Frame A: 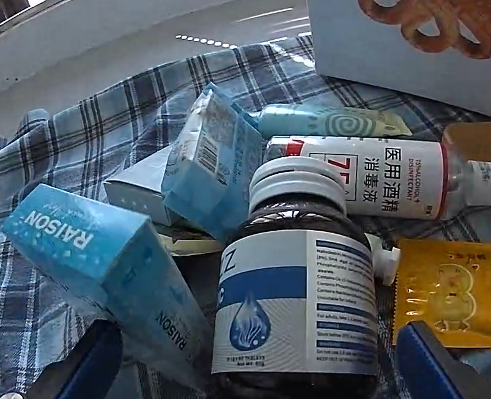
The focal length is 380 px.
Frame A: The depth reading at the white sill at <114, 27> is nineteen inches.
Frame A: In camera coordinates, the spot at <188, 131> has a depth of six inches.
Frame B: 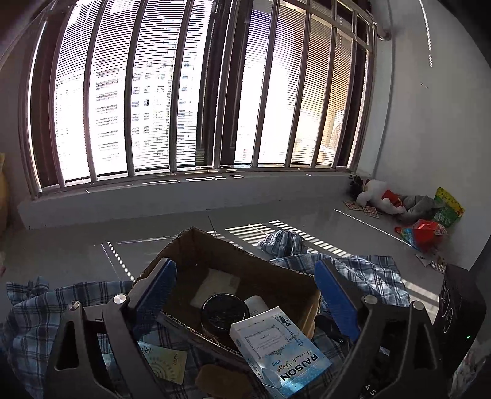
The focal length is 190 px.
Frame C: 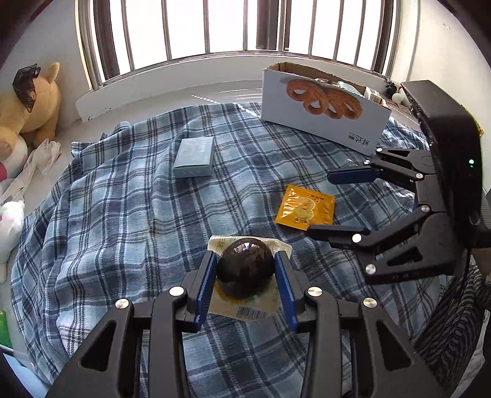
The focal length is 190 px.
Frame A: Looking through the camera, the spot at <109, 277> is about three inches away.
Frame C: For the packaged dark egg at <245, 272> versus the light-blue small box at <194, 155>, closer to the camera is the packaged dark egg.
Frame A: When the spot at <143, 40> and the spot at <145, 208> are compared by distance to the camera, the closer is the spot at <145, 208>.
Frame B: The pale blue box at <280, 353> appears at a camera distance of five inches.
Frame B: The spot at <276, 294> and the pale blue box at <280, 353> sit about five inches from each other.
